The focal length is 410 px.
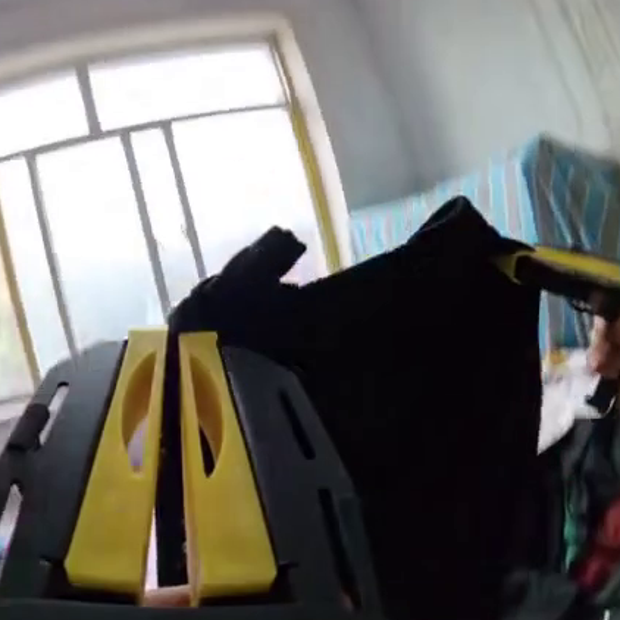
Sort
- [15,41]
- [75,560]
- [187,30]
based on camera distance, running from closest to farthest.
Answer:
[75,560], [15,41], [187,30]

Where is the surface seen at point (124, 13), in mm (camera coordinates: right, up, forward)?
(-995, 1916, 2072)

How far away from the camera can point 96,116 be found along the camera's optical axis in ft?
7.276

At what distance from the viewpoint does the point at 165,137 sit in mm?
2429

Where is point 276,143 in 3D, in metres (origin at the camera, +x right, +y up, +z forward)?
(-0.175, 1.140, 2.766)

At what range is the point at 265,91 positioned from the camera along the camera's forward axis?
2719mm

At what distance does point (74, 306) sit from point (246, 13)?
227.0 centimetres

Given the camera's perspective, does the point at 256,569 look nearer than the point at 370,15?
Yes

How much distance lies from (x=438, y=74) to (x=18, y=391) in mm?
3351

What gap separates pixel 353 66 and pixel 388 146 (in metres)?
0.612

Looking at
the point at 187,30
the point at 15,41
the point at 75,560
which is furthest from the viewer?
the point at 187,30

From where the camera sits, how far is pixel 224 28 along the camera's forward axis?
2439 millimetres

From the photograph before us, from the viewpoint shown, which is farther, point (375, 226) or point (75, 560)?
point (375, 226)

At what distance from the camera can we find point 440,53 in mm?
2407

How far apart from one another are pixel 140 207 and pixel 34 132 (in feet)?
2.803

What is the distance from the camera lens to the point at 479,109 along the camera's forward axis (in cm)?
234.2

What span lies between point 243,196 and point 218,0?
1.369 metres

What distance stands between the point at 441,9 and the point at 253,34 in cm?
129.1

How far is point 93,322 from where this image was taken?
2.272 metres

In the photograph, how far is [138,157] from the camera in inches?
92.92

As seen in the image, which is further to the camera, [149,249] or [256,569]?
[149,249]

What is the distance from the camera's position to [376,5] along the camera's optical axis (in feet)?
8.673

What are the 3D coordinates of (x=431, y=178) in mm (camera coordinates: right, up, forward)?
(886, 898, 2884)
